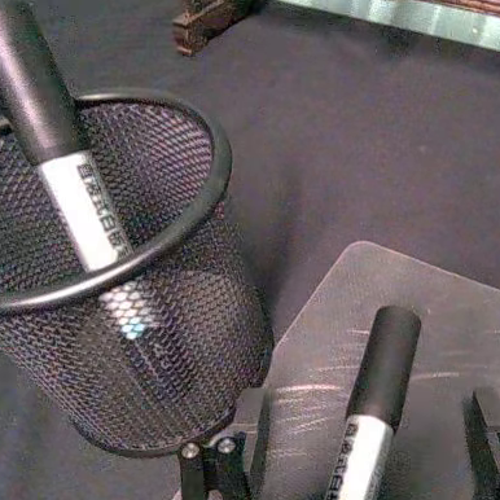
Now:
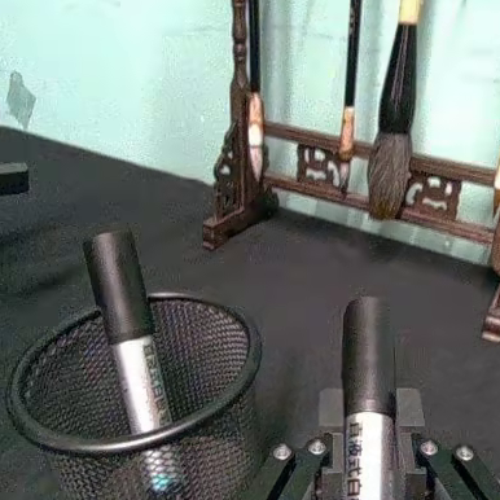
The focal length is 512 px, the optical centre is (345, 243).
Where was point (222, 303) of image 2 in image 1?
[176, 103]
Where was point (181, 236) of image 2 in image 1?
[151, 41]
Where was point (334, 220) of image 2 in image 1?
[336, 11]
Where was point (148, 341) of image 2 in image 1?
[83, 159]
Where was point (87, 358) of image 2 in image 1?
[11, 187]
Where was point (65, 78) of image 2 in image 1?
out of view
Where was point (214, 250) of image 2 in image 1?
[192, 56]
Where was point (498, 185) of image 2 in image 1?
out of view
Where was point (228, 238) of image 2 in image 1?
[208, 41]
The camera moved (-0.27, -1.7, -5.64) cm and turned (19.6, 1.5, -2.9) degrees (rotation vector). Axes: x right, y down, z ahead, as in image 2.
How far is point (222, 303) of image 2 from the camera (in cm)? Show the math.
Match in image 1: (176, 103)
Lens distortion: small
Without the rotation = (176, 103) rotated by (-19.6, -1.5, 2.9) degrees = (170, 273)
Disparity in x = 170 - 222 = -52 px
Pixels from centre = 170 - 345 = -175 px
Depth = (focal length × move right - pixels from centre × move ahead) / disparity = (512 × (-0.27) - (-175) × (-5.64)) / (-52) = (-138.24 - 987) / (-52) = -1125.24 / (-52) = 21.6 cm
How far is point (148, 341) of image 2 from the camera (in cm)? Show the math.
Match in image 1: (83, 159)
Lens distortion: small
Without the rotation = (83, 159) rotated by (-19.6, -1.5, 2.9) degrees = (66, 322)
Disparity in x = 66 - 148 = -82 px
Pixels from centre = 66 - 345 = -279 px
Depth = (focal length × move right - pixels from centre × move ahead) / disparity = (512 × (-0.27) - (-279) × (-5.64)) / (-82) = (-138.24 - 1573.56) / (-82) = -1711.8 / (-82) = 20.9 cm
